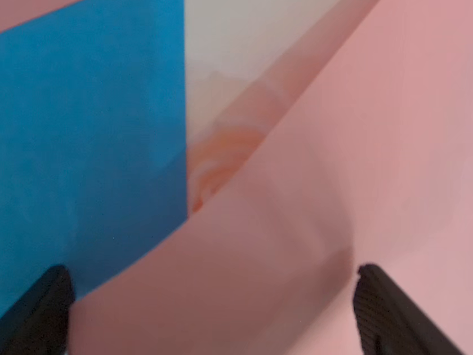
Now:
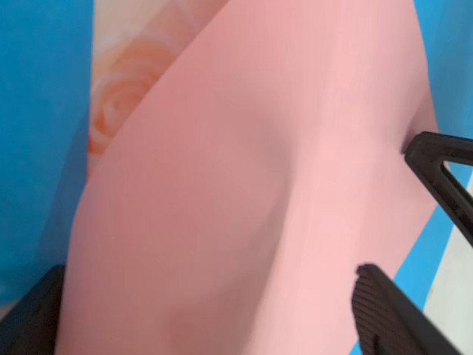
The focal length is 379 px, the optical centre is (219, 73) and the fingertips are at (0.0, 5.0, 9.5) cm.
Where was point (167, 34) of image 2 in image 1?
[259, 118]
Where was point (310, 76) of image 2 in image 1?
[438, 147]
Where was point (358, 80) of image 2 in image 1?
out of view
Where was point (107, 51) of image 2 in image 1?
[201, 142]
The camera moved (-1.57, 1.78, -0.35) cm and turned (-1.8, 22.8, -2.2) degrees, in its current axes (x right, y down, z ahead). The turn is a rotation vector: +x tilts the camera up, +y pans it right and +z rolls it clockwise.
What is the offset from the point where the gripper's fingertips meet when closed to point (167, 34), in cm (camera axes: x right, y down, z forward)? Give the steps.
In image 1: (259, 118)
Lens distortion: small
Without the rotation = (259, 118) rotated by (1.8, -22.8, 2.2) degrees = (103, 106)
Disparity in y = 106 - 34 = 72 px
Pixels from centre = 106 - 73 = 33 px
Depth = (focal length * move down - pixels from centre * move ahead) / disparity = (379 * 1.78 - 33 * (-0.35)) / 72 = (674.62 - (-11.55)) / 72 = 686.17 / 72 = 9.5 cm
Right of the camera = (x - centre x) * depth / focal length = (167 - 219) * 9.5 / 379 = -1.3 cm
Down from the camera = (y - centre y) * depth / focal length = (34 - 73) * 9.5 / 379 = -1.0 cm
From the fingertips = (right, down, depth) - fingertips = (-1.3, -1.0, 9.5) - (0.0, 5.0, 9.5) = (-1.3, -6.0, 0.0) cm
Between the fingers? no
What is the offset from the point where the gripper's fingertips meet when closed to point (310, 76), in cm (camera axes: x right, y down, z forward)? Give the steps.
In image 1: (438, 147)
Lens distortion: small
Without the rotation = (438, 147) rotated by (1.8, -22.8, 2.2) degrees = (264, 131)
Disparity in y = 131 - 76 = 55 px
Pixels from centre = 131 - 73 = 58 px
Depth = (focal length * move down - pixels from centre * move ahead) / disparity = (379 * 1.78 - 58 * (-0.35)) / 55 = (674.62 - (-20.3)) / 55 = 694.92 / 55 = 12.6 cm
Right of the camera = (x - centre x) * depth / focal length = (310 - 219) * 12.6 / 379 = 3.0 cm
Down from the camera = (y - centre y) * depth / focal length = (76 - 73) * 12.6 / 379 = 0.1 cm
From the fingertips = (right, down, depth) - fingertips = (3.0, 0.1, 12.6) - (0.0, 5.0, 9.5) = (3.0, -4.9, 3.1) cm
Between the fingers? no
